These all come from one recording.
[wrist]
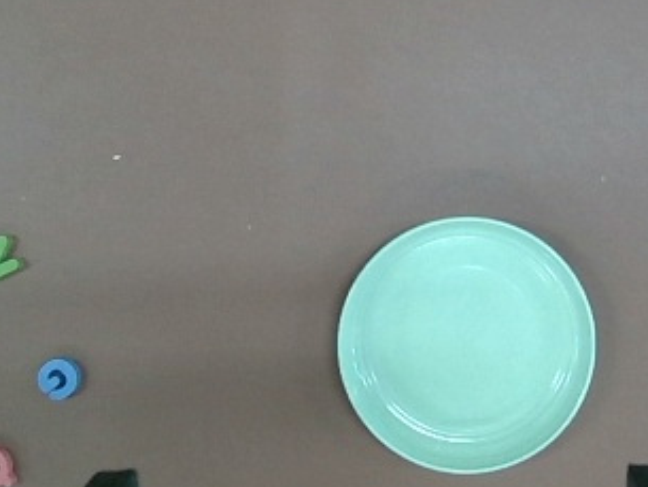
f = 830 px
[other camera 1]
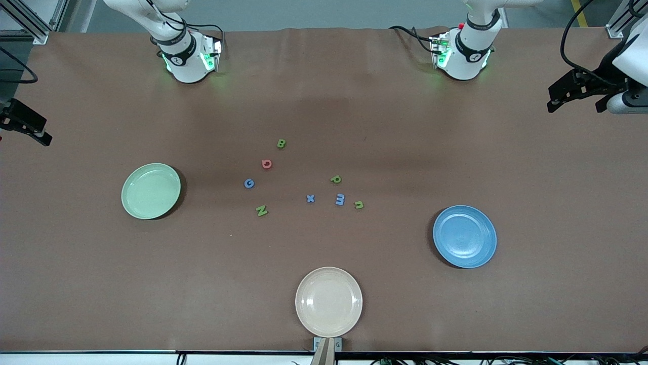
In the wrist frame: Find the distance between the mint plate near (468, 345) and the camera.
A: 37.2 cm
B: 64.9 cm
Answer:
B
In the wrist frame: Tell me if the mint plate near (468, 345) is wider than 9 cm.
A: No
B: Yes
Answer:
B
